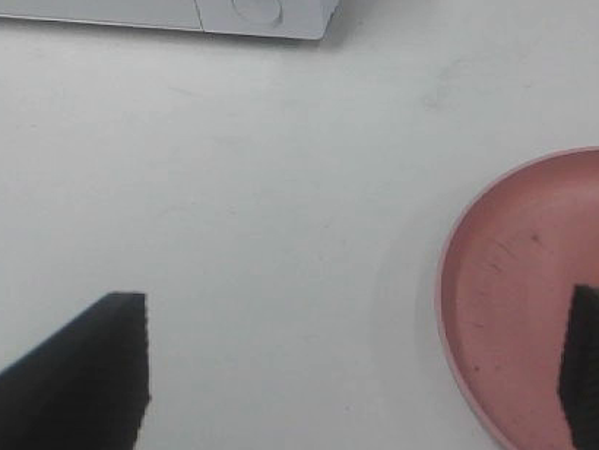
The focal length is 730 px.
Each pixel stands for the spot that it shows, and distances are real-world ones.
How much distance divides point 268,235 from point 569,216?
7.11 inches

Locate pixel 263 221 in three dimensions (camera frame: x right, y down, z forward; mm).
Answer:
(-22, -2, 455)

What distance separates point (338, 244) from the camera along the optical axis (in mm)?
438

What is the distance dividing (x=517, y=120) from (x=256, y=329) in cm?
22.3

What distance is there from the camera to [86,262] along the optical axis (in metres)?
0.45

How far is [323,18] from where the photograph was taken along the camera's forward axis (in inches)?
20.17

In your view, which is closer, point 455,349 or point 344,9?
point 455,349

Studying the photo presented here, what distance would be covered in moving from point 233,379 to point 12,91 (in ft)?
0.97

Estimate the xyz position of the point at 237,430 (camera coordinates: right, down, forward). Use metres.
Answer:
(-0.030, 0.102, 0.384)

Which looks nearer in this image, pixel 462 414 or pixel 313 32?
pixel 462 414

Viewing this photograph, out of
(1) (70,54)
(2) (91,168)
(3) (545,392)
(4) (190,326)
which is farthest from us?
(1) (70,54)

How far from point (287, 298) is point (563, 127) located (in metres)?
0.22

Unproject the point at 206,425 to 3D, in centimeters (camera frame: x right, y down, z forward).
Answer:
(-4.6, 10.1, 38.8)

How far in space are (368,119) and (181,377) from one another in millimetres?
209

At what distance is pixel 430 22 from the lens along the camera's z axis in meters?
0.55

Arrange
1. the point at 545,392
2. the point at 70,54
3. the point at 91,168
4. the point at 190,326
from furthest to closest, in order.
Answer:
the point at 70,54, the point at 91,168, the point at 190,326, the point at 545,392

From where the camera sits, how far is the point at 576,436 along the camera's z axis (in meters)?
0.12

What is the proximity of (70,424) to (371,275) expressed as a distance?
33.5cm

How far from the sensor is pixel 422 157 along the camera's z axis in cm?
47.0

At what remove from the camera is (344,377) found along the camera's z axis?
390 millimetres

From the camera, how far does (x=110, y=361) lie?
0.348 ft

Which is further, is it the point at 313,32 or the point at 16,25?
the point at 16,25

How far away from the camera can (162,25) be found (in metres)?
0.55
